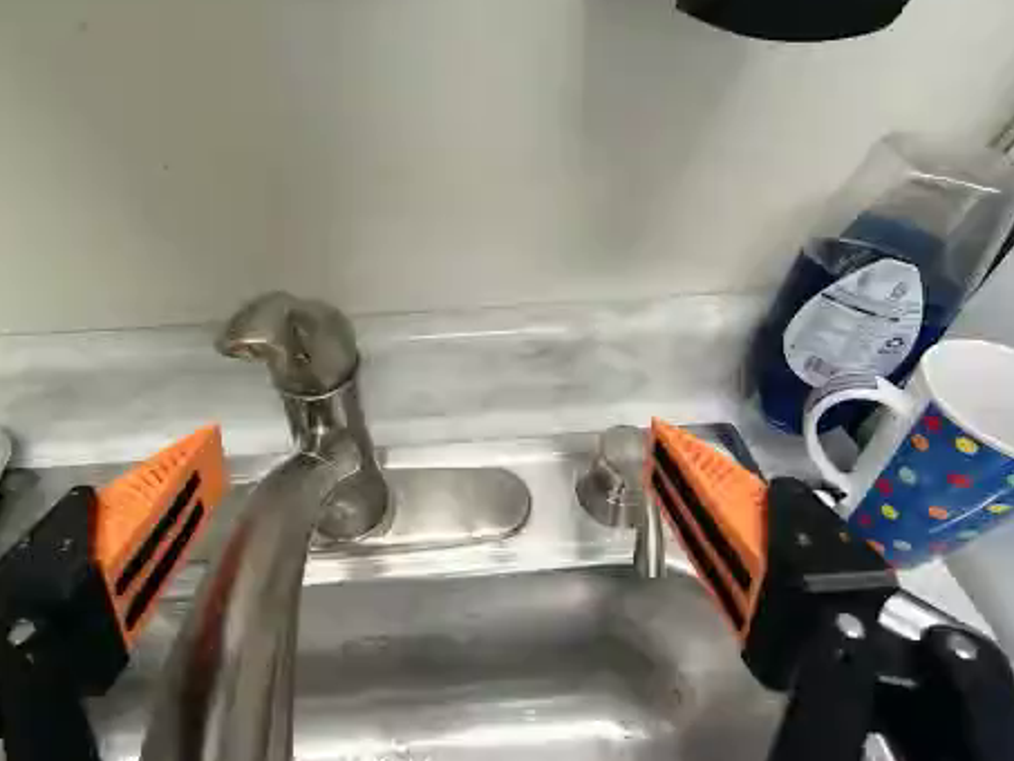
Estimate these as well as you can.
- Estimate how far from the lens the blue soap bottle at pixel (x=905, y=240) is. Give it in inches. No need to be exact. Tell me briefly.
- Looks like 12in.
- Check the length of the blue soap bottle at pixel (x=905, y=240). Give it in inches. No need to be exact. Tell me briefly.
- 8in, roughly.
